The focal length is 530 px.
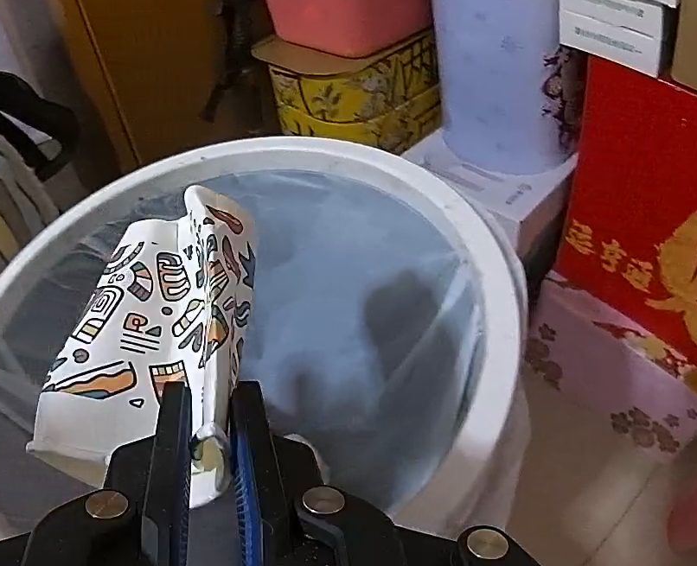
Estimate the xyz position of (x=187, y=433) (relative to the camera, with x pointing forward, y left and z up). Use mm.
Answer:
(96, 30, -29)

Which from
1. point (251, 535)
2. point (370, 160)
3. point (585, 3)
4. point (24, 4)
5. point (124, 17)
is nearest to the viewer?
point (251, 535)

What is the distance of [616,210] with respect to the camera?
571mm

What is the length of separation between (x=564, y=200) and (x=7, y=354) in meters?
0.652

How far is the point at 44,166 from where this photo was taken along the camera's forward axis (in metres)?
0.623

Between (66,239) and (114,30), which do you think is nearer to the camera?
(66,239)

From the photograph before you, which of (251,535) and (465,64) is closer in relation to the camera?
(251,535)

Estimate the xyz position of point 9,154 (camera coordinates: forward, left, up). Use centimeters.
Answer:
(41.4, 31.1, 12.4)

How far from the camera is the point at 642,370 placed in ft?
2.036

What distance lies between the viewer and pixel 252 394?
0.109 meters

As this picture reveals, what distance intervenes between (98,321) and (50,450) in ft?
0.130

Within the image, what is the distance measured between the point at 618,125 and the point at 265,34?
1.639ft

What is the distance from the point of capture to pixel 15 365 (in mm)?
220

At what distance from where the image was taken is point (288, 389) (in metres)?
0.329

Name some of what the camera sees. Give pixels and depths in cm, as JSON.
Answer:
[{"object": "white bin", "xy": [492, 249], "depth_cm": 19.7}]

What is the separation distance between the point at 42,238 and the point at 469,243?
0.210 m

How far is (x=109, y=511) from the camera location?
6.9 centimetres

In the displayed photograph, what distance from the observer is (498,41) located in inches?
21.06
